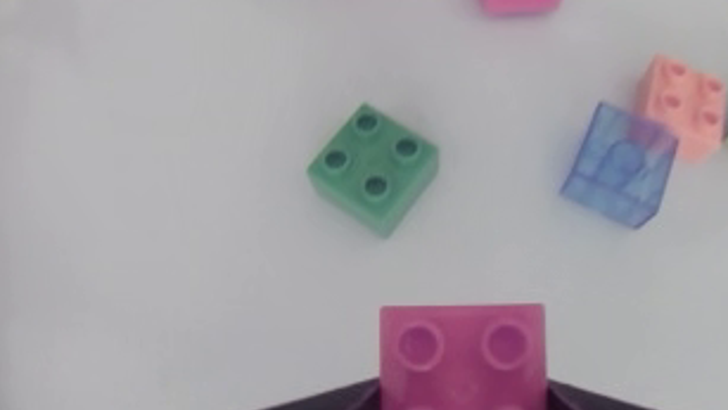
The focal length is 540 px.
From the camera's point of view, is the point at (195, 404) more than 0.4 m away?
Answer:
No.
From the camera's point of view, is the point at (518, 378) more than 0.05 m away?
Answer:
Yes.
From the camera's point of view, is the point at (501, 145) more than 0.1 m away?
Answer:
Yes.
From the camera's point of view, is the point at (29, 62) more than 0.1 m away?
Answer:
Yes.
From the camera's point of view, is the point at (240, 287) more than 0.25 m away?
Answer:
No.
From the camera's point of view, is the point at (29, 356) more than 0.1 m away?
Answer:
Yes.
